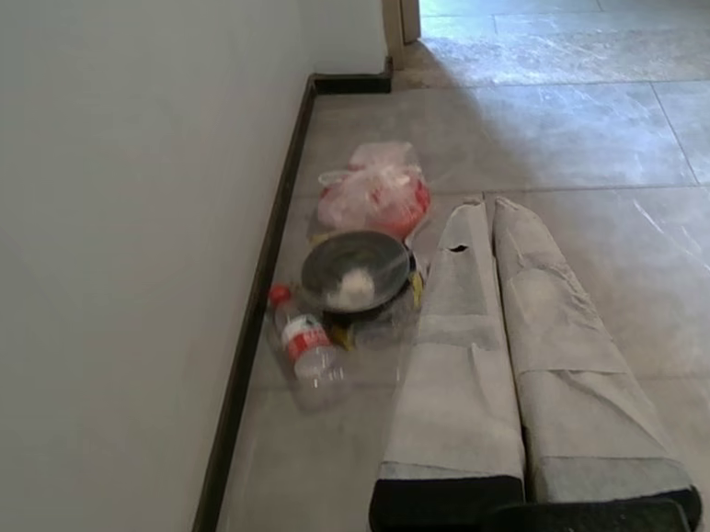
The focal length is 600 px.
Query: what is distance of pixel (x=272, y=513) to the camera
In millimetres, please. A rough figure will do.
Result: About 764 millimeters.
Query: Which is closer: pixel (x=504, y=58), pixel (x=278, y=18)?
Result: Pixel (x=278, y=18).
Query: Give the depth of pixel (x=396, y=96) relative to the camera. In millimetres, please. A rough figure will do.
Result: About 1368 millimeters.
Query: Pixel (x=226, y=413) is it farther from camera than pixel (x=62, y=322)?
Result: Yes.
